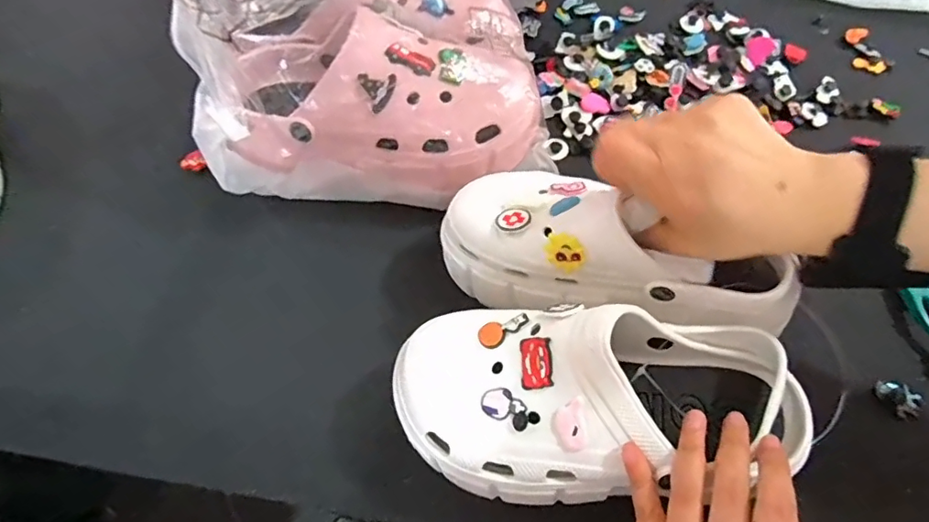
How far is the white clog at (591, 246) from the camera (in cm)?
35.6
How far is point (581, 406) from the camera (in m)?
0.276
